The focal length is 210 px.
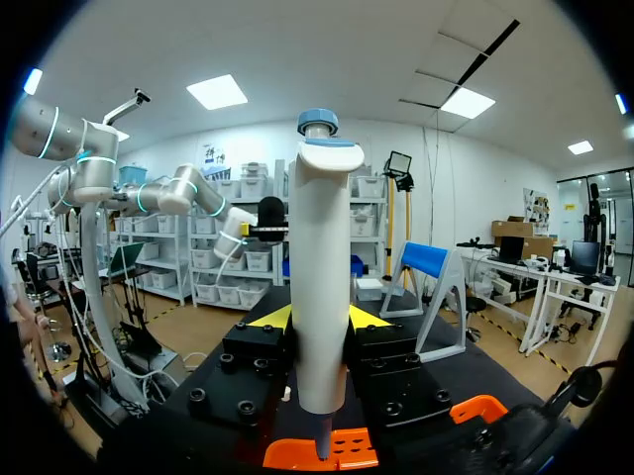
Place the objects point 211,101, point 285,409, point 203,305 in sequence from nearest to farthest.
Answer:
1. point 285,409
2. point 211,101
3. point 203,305

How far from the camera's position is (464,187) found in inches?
104.77

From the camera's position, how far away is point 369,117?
2617 mm

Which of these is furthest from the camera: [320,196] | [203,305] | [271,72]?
[203,305]

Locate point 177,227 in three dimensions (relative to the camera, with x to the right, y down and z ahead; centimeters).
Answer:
(-182.1, -5.6, 220.4)

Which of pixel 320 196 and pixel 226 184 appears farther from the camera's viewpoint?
pixel 226 184

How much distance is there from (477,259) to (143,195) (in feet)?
9.069

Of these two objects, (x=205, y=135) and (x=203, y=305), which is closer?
(x=203, y=305)

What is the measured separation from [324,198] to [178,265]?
112.74 inches

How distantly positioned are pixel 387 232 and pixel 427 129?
193.5 centimetres

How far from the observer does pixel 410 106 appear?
7.119 feet

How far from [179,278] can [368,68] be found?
3.276 metres

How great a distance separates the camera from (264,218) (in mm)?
501

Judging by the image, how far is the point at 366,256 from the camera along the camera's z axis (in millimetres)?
2735

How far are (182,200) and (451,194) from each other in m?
3.220

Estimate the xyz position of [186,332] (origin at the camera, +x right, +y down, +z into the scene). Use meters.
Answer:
(-1.352, 1.020, 1.597)

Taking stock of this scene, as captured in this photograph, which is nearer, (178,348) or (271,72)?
(178,348)

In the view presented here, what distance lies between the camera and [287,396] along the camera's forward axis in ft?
0.935

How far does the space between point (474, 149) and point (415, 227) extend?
1.837 metres

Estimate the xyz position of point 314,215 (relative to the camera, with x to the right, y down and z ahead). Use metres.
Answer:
(-0.003, -0.006, 0.081)

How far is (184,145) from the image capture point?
9.090 ft

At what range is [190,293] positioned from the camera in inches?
95.68

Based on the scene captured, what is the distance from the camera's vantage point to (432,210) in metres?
2.657
